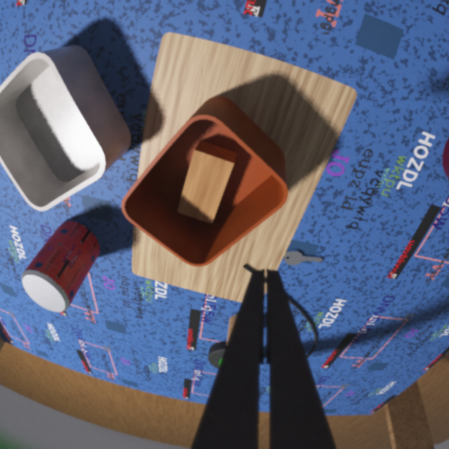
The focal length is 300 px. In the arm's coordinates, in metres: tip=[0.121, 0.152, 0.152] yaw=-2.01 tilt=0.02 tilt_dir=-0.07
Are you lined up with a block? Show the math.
Block: at (206, 181)
Where the gripper would land: (268, 134)
Gap right in the picture ≈ -0.063 m
Gap up in the picture ≈ -0.041 m
Picture right, in the arm's axes = (cos(yaw), sin(yaw)) = (cos(-2.01), sin(-2.01)) = (-0.425, -0.905)
Picture up, in the arm's axes = (-sin(yaw), cos(yaw)) = (0.905, -0.425)
Move = gap right · picture right + gap up · picture up = -0.063 · (-0.425, -0.905) + (-0.041) · (0.905, -0.425) = (-0.010, 0.074) m
Goal = tip + move = (0.121, 0.152) + (-0.010, 0.074) = (0.111, 0.226) m
Length of the move = √((-0.010)² + 0.074²) = 0.075 m
Lined up (within 0.02 m)? 0.075 ≥ 0.02, so no
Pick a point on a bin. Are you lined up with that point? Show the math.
Bin: at (239, 195)
Where the gripper would land: (268, 134)
Gap right in the picture ≈ -0.031 m
Gap up in the picture ≈ -0.072 m
Picture right, in the arm's axes = (cos(yaw), sin(yaw)) = (cos(-2.01), sin(-2.01)) = (-0.425, -0.905)
Picture up, in the arm's axes = (-sin(yaw), cos(yaw)) = (0.905, -0.425)
Move = gap right · picture right + gap up · picture up = -0.031 · (-0.425, -0.905) + (-0.072) · (0.905, -0.425) = (-0.052, 0.059) m
Goal = tip + move = (0.121, 0.152) + (-0.052, 0.059) = (0.069, 0.211) m
Length of the move = √((-0.052)² + 0.059²) = 0.079 m
Lined up (within 0.02 m)? 0.079 ≥ 0.02, so no
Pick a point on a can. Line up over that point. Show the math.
Can: at (61, 266)
Where the gripper would land: (268, 134)
Gap right in the picture ≈ -0.246 m
Gap up in the picture ≈ -0.122 m
Picture right, in the arm's axes = (cos(yaw), sin(yaw)) = (cos(-2.01), sin(-2.01)) = (-0.425, -0.905)
Picture up, in the arm's axes = (-sin(yaw), cos(yaw)) = (0.905, -0.425)
Move = gap right · picture right + gap up · picture up = -0.246 · (-0.425, -0.905) + (-0.122) · (0.905, -0.425) = (-0.006, 0.274) m
Goal = tip + move = (0.121, 0.152) + (-0.006, 0.274) = (0.115, 0.426) m
Length of the move = √((-0.006)² + 0.274²) = 0.274 m
Lined up before moving (within 0.02 m)? 0.274 ≥ 0.02, so no
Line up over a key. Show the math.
Key: at (298, 257)
Where the gripper would land: (268, 134)
Gap right in the picture ≈ 0.042 m
Gap up in the picture ≈ -0.163 m
Picture right, in the arm's axes = (cos(yaw), sin(yaw)) = (cos(-2.01), sin(-2.01)) = (-0.425, -0.905)
Picture up, in the arm's axes = (-sin(yaw), cos(yaw)) = (0.905, -0.425)
Move = gap right · picture right + gap up · picture up = 0.042 · (-0.425, -0.905) + (-0.163) · (0.905, -0.425) = (-0.165, 0.031) m
Goal = tip + move = (0.121, 0.152) + (-0.165, 0.031) = (-0.044, 0.183) m
Length of the move = √((-0.165)² + 0.031²) = 0.168 m
Lined up before moving (within 0.02 m)? 0.168 ≥ 0.02, so no
